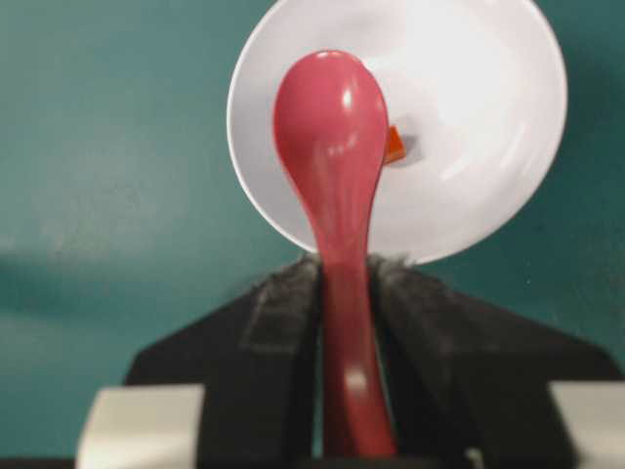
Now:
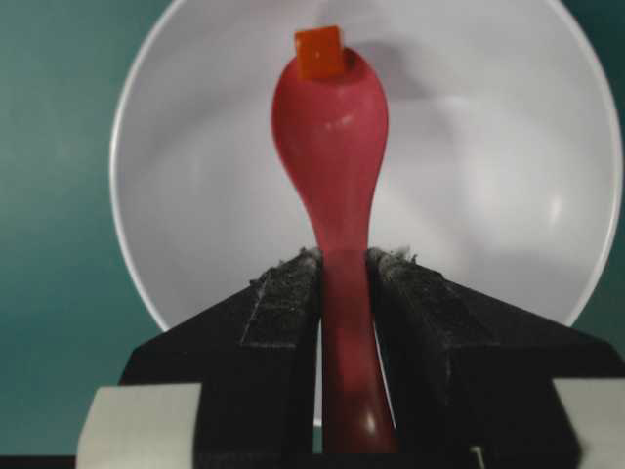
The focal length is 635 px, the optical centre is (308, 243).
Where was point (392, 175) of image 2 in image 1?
[418, 130]
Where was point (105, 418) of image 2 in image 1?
on the gripper
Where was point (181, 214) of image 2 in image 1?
[266, 137]
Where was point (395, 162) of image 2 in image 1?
[421, 122]
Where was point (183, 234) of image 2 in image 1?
[266, 149]
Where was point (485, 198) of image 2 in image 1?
[484, 137]
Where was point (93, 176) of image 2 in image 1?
[201, 145]
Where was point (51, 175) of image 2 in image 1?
[170, 145]
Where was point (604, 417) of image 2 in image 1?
on the gripper
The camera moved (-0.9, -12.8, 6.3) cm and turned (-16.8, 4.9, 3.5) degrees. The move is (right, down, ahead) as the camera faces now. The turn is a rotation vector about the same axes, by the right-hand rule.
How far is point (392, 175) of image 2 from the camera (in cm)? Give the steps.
In image 1: (418, 130)
Lens distortion: small
Without the rotation = (418, 130) rotated by (16.8, -4.9, -3.5) degrees = (357, -82)
Disparity in y = -82 - 175 = -257 px
Pixels from centre = -82 - 243 = -325 px
Depth = (focal length * move down - pixels from centre * move ahead) / disparity = (635 * (-12.8) - (-325) * 6.3) / (-257) = (-8128 - (-2047.5)) / (-257) = -6080.5 / (-257) = 23.7 cm
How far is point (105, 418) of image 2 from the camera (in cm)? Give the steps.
In image 1: it moves with the camera, so can't triangulate
Estimated depth: about 7.5 cm
